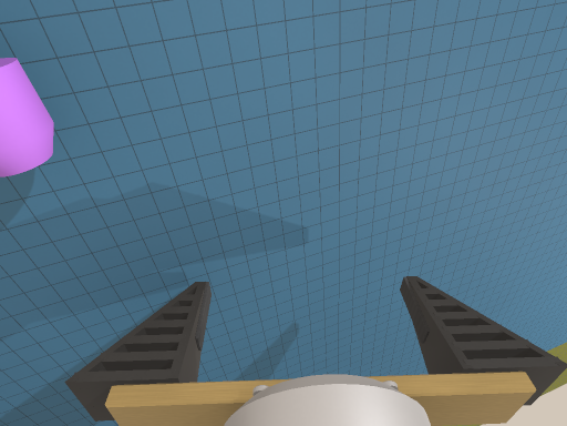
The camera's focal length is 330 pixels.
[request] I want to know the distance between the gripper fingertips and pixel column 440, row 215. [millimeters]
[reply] 83
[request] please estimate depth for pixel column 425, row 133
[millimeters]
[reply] 136
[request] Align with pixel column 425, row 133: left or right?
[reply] right
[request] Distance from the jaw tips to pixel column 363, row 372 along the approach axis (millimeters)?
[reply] 31
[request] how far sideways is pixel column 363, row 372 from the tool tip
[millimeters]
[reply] 50 right
